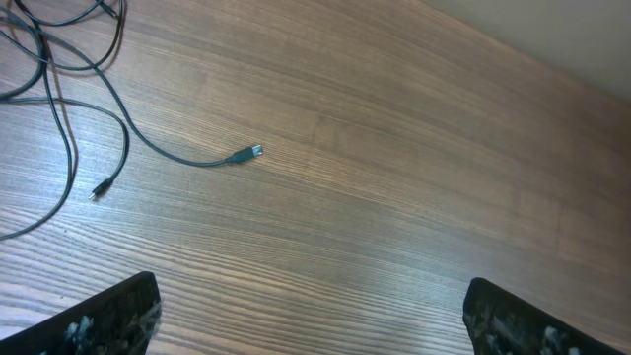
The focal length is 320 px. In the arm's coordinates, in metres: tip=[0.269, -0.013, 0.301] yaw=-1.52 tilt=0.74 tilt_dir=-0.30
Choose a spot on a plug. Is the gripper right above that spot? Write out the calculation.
Plug: at (250, 153)
Spot straight below the gripper: (238, 261)
Offset right in the image ≈ 0.007 m
Offset up in the image ≈ 0.136 m
Image right, in the arm's axes = (cos(yaw), sin(yaw)) = (cos(-1.52), sin(-1.52)) = (0.051, -0.999)
Image up, in the arm's axes = (-sin(yaw), cos(yaw)) = (0.999, 0.051)
Move = offset right * image right + offset up * image up = 0.007 * (0.051, -0.999) + 0.136 * (0.999, 0.051) = (0.136, 0.000) m
Goal = tip + move = (0.269, -0.013) + (0.136, 0.000) = (0.405, -0.013) m
Length of the move = sqrt(0.136^2 + 0.000^2) = 0.136 m
Lined up (within 0.02 m)? 0.136 >= 0.02, so no
